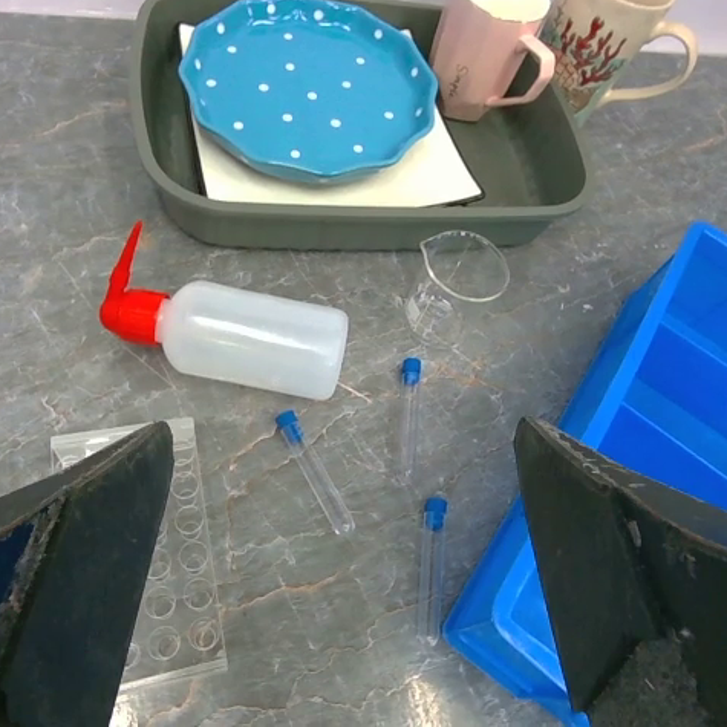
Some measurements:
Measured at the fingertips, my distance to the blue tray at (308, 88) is 0.401 m.
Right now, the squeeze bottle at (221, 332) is 0.215 m from the gripper tips.
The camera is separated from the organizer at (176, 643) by 0.312 m.
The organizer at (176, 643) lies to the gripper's left.
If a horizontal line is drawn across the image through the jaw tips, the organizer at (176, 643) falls below it.
